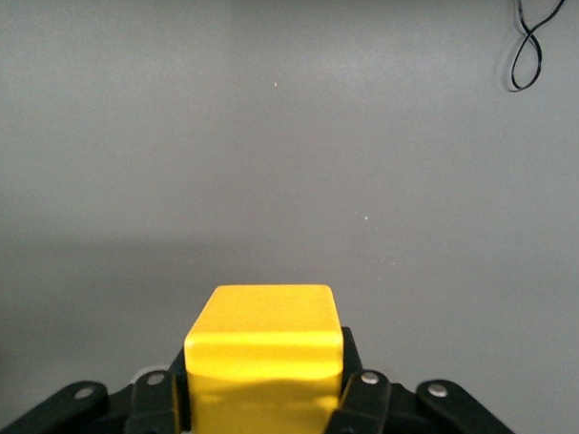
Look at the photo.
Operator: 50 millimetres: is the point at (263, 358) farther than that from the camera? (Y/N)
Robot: Y
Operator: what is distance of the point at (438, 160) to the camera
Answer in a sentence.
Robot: Seen from the camera, the point at (438, 160) lies at a depth of 540 millimetres.
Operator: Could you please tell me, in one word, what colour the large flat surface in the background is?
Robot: Gray
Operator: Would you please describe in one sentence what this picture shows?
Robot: The picture shows a yellow part with black jointed pieces on either side at the bottom edge, in front of a mostly bare, plain surface with a thin, dark looped cord at the top right.
